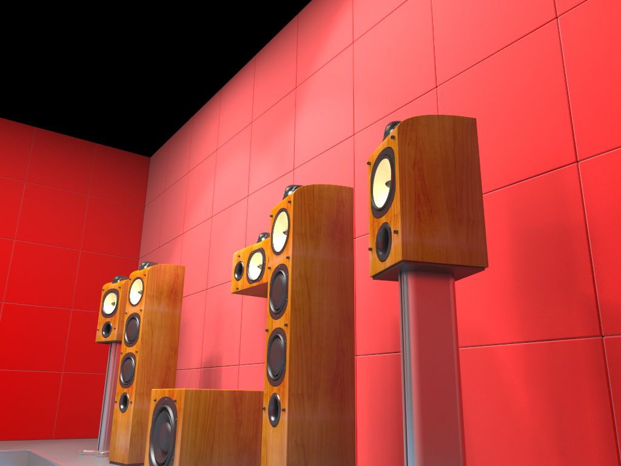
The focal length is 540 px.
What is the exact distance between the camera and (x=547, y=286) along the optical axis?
1.56 meters

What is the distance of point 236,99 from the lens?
145 inches

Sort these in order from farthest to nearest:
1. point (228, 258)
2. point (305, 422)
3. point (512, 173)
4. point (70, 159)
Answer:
point (70, 159)
point (228, 258)
point (512, 173)
point (305, 422)

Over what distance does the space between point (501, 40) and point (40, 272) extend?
12.7 ft

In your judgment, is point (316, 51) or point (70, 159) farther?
point (70, 159)

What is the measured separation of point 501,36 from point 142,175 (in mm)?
3875

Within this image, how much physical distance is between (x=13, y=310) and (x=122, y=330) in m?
1.48

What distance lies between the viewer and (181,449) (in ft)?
6.46

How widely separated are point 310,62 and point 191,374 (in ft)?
6.76

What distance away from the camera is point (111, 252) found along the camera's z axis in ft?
15.4

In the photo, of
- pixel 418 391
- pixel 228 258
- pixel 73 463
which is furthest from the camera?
pixel 228 258

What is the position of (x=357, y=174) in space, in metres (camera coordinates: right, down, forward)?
(0.21, -0.26, 2.41)

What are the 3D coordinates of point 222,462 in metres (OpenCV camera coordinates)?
(-0.33, 0.87, 2.05)

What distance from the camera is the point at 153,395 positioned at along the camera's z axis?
7.47 ft

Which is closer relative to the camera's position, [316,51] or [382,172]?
[382,172]

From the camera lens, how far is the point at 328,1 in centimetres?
290

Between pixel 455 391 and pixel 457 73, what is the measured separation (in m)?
1.25

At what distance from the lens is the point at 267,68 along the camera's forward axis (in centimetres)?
337

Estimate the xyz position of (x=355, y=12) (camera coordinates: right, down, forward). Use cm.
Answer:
(22, -109, 267)

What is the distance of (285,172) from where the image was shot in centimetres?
295

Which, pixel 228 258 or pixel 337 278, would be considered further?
pixel 228 258

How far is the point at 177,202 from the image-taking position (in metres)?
4.27

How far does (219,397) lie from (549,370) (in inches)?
47.7
